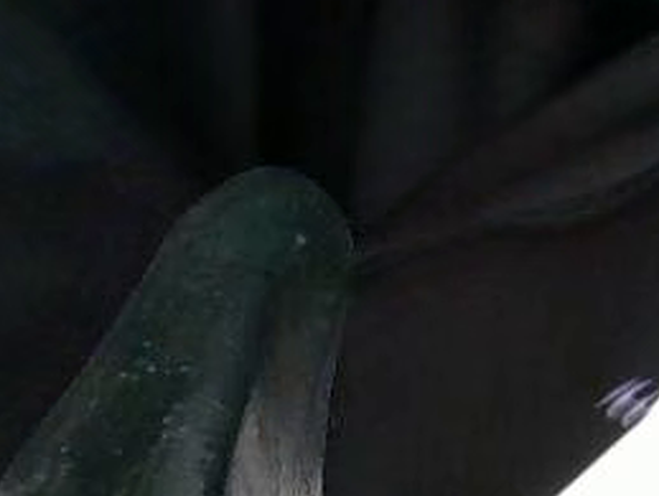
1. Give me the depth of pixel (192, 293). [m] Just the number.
0.072
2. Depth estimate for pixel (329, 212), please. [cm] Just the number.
8.9
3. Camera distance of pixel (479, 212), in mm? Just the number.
127
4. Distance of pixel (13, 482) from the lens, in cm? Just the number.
6.5
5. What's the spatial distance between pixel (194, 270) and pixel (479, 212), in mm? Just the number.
60
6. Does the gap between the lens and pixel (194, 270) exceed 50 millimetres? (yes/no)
Yes.
